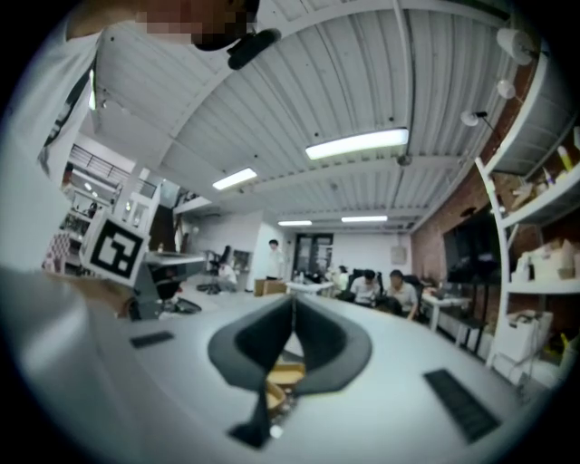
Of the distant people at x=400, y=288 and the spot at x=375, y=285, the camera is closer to the distant people at x=400, y=288.
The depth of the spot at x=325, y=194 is 11.0 feet.
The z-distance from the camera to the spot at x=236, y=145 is 6.7 feet.
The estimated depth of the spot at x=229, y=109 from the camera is 4.6 feet.
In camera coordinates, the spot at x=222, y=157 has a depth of 7.7 feet.
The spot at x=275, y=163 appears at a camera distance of 8.0 feet.
